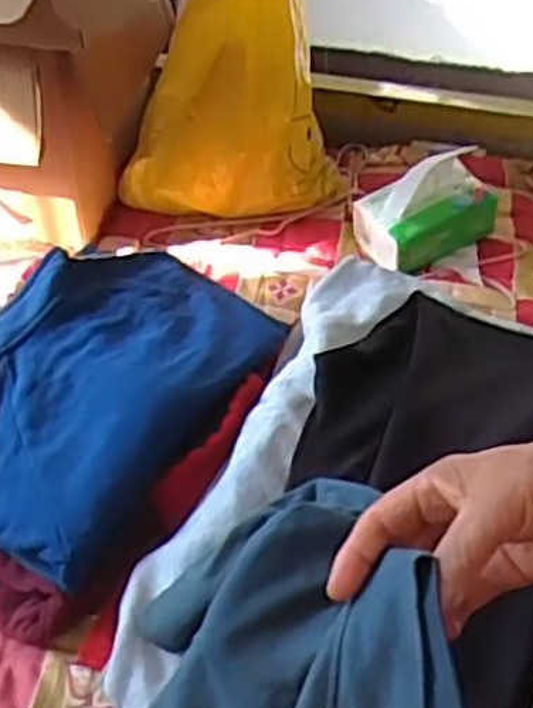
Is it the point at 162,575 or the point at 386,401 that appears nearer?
the point at 162,575

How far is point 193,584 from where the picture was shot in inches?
25.39

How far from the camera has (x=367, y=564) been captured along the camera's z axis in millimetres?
449

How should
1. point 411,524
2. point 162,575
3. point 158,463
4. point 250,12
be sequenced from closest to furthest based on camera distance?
point 411,524, point 162,575, point 158,463, point 250,12

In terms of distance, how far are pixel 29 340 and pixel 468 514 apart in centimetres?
49.8

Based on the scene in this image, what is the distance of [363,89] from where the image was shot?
3.965 ft

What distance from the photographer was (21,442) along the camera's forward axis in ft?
2.418

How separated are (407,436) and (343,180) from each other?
20.85 inches

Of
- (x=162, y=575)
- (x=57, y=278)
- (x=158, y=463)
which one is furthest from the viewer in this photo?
(x=57, y=278)

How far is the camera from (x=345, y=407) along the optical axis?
770mm

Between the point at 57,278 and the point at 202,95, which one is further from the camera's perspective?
the point at 202,95

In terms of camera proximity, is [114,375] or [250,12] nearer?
[114,375]

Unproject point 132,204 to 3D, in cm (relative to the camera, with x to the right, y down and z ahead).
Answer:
(-17.0, -18.9, 113.5)

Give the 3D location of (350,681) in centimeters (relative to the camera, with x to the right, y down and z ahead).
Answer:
(4.1, 16.1, 43.2)

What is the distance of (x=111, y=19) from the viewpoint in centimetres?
77.2

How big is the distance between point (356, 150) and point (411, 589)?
2.907ft

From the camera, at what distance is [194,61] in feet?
3.323

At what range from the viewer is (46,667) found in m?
0.704

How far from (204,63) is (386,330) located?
390 mm

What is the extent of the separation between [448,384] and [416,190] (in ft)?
1.086

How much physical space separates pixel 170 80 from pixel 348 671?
754mm

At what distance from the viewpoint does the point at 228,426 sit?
31.06 inches

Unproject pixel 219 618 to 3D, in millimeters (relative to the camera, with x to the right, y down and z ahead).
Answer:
(-33, 181, 605)
